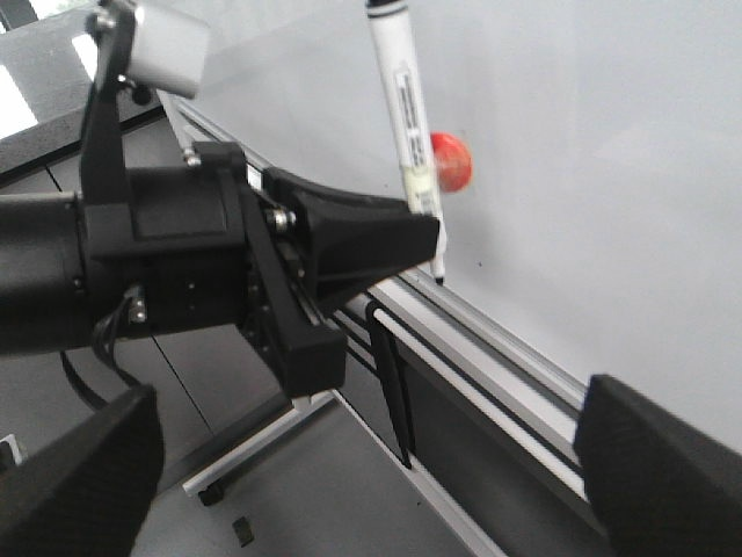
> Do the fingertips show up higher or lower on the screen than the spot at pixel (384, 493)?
Higher.
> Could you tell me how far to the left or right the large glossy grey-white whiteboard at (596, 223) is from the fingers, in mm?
Right: 97 mm.
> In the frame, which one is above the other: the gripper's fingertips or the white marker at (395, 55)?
The white marker at (395, 55).
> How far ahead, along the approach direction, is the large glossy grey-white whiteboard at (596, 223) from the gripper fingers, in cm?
13.9 cm.
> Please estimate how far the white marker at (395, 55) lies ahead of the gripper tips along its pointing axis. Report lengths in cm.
13.6 cm.
